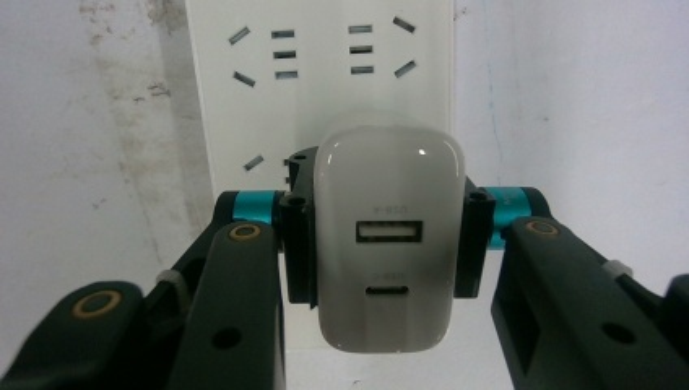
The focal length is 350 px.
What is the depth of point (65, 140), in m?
0.15
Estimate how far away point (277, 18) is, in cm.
11.4
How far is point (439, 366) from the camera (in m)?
0.18
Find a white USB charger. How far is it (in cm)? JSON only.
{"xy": [384, 244], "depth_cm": 8.4}
